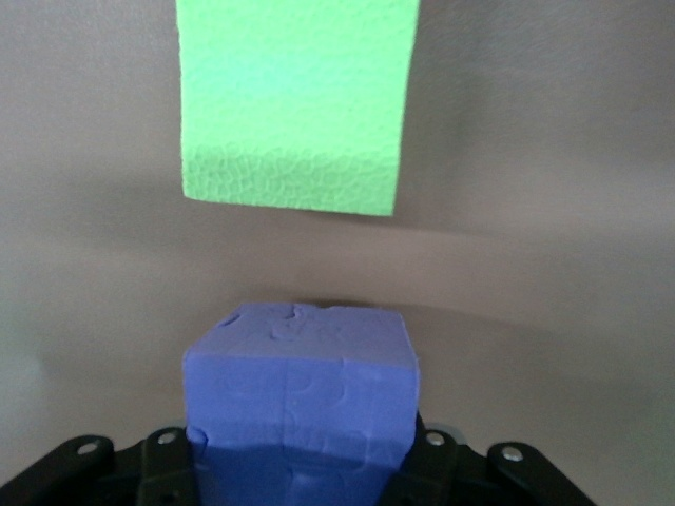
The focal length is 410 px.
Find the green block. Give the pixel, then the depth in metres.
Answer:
(295,106), 0.104 metres

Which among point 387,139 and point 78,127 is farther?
point 78,127

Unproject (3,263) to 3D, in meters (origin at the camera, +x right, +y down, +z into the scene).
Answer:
(-0.163, 0.003, 0.196)

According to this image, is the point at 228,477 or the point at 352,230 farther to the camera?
the point at 352,230

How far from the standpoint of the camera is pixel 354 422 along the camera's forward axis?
0.103 m

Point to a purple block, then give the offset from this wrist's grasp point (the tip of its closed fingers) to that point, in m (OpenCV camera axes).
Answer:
[300,396], offset (0.000, -0.027, -0.062)

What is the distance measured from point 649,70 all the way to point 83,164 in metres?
0.222

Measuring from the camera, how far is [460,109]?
0.151 metres

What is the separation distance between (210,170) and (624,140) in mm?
146

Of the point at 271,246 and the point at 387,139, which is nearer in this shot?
the point at 387,139

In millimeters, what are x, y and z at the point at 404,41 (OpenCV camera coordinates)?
(15, -51, 96)

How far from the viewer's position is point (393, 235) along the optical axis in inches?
6.67

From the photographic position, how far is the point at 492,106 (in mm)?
150

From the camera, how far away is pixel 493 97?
14.9 centimetres

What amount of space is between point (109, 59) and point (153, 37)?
2.1 cm

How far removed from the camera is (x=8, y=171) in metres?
0.180

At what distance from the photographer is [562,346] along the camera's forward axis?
17.7 centimetres

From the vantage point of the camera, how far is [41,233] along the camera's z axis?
0.189 m

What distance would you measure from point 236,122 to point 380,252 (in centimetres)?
8.5
